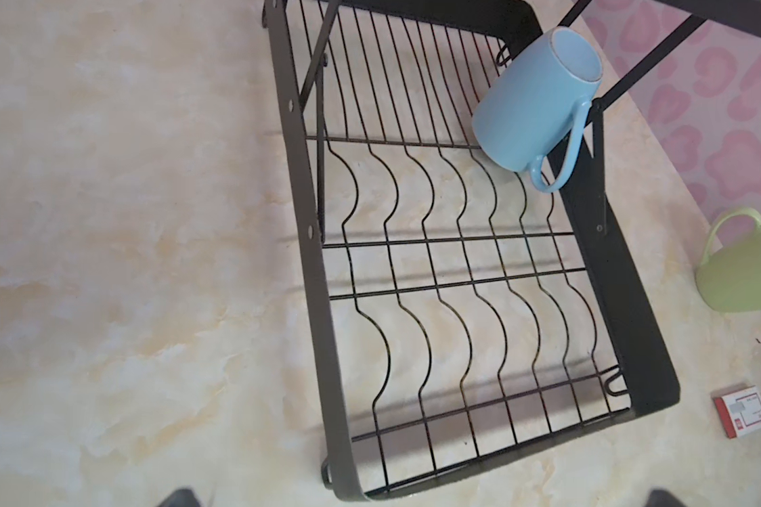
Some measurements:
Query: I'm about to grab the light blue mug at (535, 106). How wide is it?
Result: Approximately 8.5 cm.
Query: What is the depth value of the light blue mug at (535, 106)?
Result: Roughly 39.2 cm from the viewpoint.
